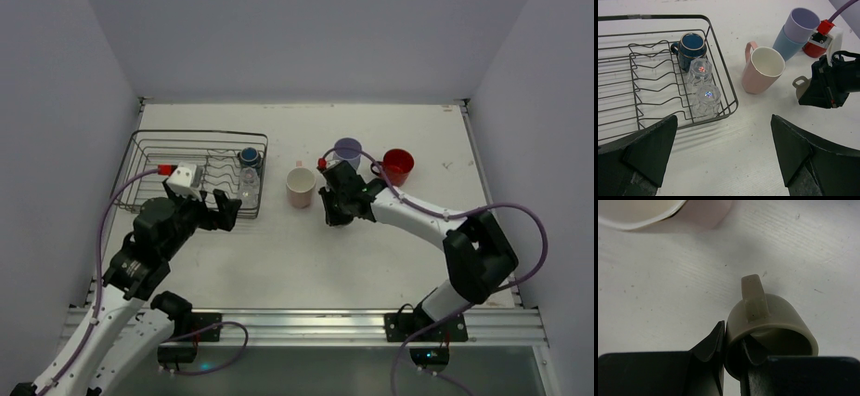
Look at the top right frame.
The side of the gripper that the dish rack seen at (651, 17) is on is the left.
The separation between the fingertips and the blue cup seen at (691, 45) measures 25cm.
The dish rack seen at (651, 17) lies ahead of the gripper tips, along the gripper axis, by 27cm.
